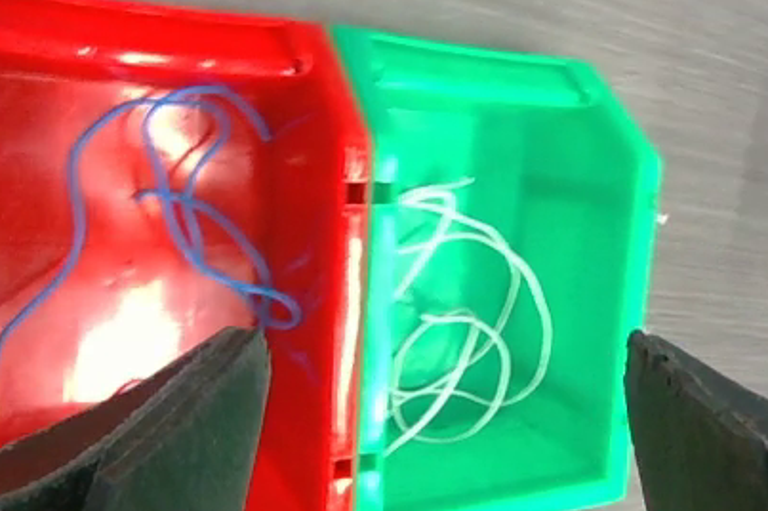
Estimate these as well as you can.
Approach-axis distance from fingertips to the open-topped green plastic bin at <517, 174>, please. About 16.8cm
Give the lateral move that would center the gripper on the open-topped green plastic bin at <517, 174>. 3.1cm right
